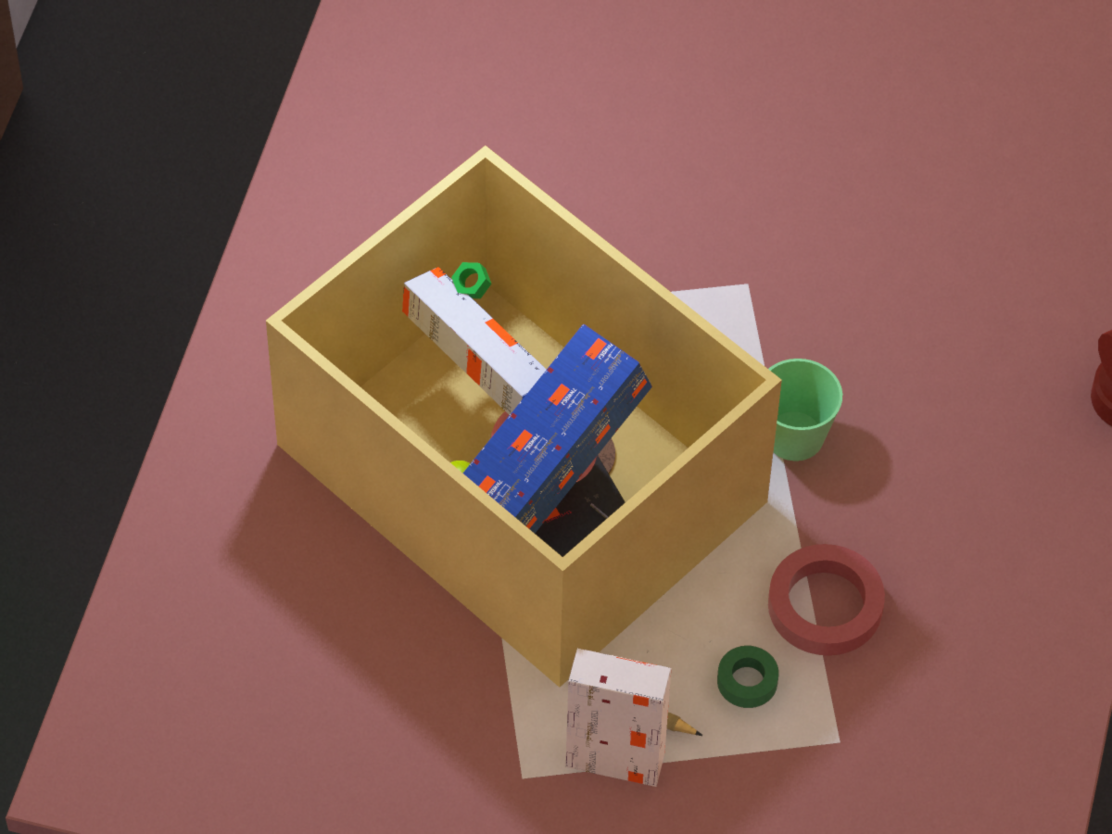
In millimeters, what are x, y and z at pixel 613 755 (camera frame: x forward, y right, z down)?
(3451, 55, 321)

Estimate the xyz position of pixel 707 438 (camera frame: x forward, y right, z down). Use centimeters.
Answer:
(344.1, 14.3, 2.1)

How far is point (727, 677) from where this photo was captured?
3529 millimetres

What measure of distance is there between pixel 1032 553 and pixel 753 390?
0.350 m

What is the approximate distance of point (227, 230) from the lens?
5000mm

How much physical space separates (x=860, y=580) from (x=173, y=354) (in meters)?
1.549

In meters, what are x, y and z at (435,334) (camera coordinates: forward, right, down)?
(3.602, -0.120, -0.081)

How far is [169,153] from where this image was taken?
199.68 inches

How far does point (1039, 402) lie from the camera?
373.4 centimetres

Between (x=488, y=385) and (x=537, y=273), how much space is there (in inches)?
7.47

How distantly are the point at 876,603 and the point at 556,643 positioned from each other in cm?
32.9

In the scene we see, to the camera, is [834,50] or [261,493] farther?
[834,50]

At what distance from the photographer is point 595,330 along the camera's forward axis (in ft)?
12.080

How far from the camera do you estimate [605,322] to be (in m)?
3.655

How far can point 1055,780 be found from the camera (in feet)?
11.462

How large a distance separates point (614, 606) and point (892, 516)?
12.75 inches

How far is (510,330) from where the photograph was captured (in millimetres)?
3771

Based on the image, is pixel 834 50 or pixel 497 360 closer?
pixel 497 360

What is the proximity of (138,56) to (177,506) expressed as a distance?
5.396 feet

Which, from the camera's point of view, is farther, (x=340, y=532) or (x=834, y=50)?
(x=834, y=50)

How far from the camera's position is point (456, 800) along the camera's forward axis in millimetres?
3473
